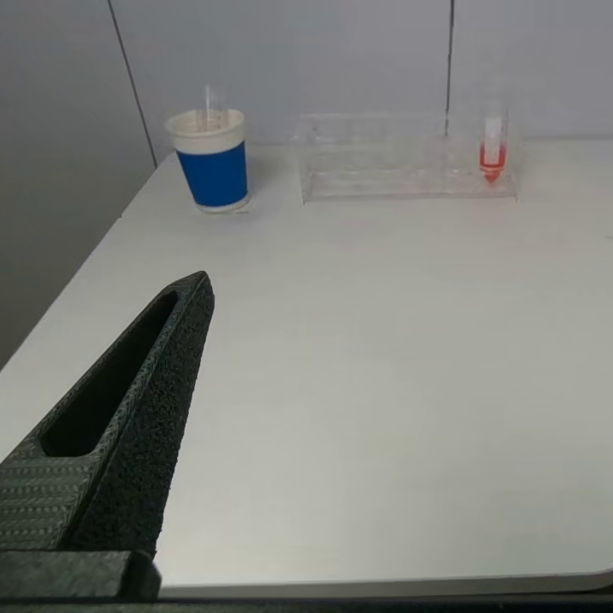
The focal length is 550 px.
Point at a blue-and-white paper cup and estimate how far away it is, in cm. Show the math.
Location: (210, 150)
Edge pixels: (181, 162), (244, 159)
Size in the image = √((244 − 181)² + (162 − 159)²) = 63 px
Actual size ≈ 6.4 cm
Depth = focal length × actual size ÷ size in the image = 550 × 6.4 ÷ 63 = 55.9 cm
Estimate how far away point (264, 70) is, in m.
0.690
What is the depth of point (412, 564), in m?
0.284
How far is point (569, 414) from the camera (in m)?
0.362
